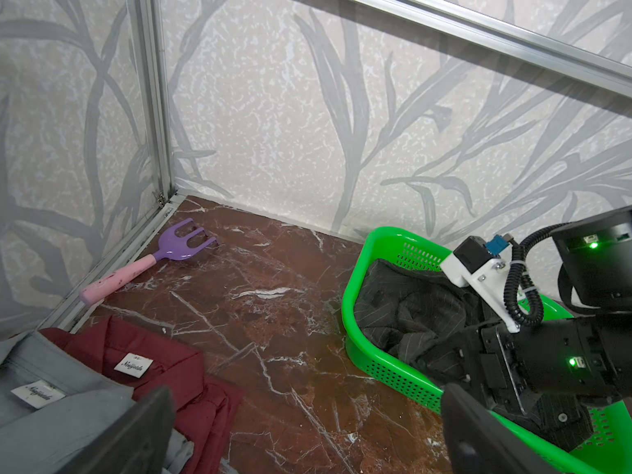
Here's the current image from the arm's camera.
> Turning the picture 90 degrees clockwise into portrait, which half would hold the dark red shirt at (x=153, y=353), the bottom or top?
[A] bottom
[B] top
B
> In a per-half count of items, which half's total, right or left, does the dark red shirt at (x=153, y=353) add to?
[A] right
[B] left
B
